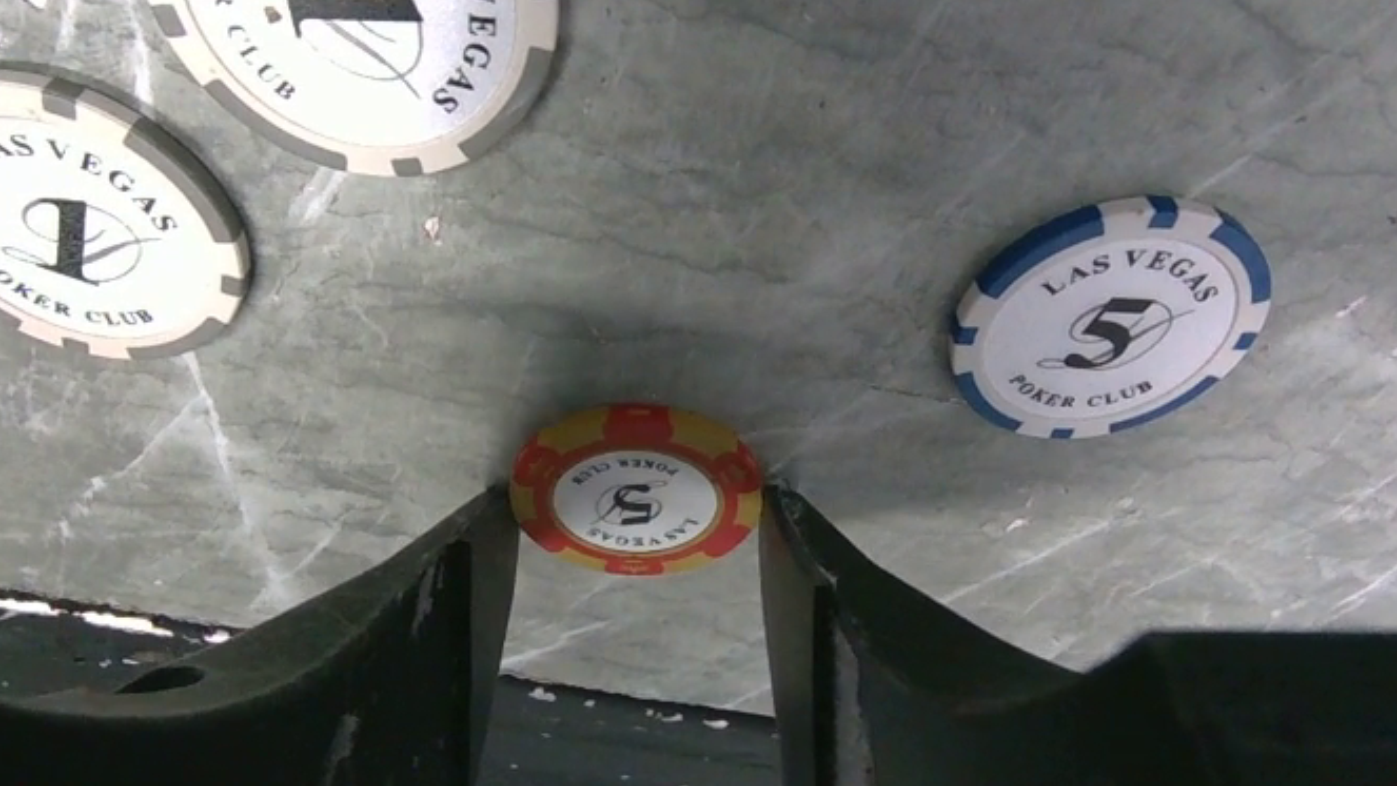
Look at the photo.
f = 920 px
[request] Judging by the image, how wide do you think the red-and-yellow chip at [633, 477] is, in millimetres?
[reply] Approximately 38 mm.
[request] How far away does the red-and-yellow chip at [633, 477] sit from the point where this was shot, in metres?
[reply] It's 0.137 m away.
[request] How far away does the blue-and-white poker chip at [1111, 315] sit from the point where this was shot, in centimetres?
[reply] Roughly 11.8 cm.
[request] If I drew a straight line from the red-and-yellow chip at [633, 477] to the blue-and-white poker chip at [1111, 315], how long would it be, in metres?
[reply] Straight line: 0.069 m.
